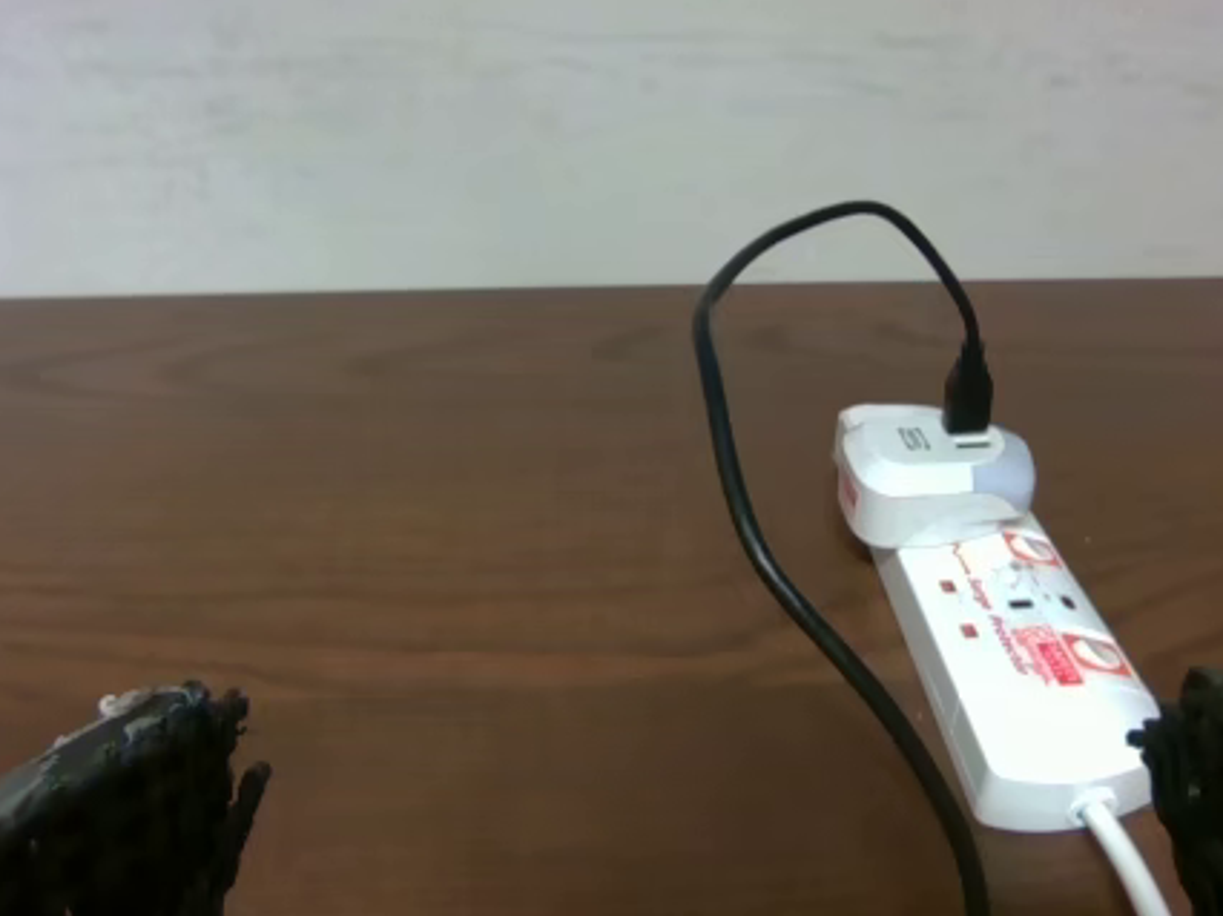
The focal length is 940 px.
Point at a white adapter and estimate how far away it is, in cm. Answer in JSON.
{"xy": [1037, 693], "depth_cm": 28.7}
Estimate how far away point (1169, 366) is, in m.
0.528
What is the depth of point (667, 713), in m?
0.311
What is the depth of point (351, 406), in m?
0.487
